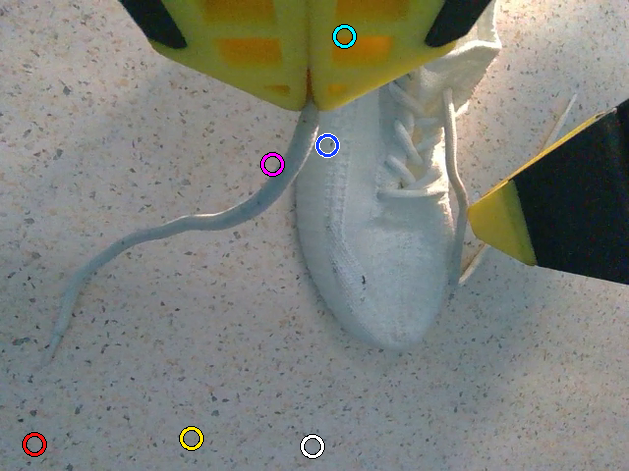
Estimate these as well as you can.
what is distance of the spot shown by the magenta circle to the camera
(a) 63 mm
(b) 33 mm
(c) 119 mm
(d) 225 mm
d
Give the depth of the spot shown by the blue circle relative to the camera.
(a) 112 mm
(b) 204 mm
b
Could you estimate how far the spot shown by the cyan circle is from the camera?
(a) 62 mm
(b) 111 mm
a
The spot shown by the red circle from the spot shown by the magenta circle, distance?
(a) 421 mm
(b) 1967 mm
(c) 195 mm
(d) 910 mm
c
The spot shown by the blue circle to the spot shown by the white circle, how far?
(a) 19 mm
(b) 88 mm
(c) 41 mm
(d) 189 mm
d
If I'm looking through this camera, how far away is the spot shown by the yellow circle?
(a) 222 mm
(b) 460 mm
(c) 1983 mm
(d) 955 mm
a
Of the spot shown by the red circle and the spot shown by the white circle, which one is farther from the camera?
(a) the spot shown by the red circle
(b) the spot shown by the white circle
b
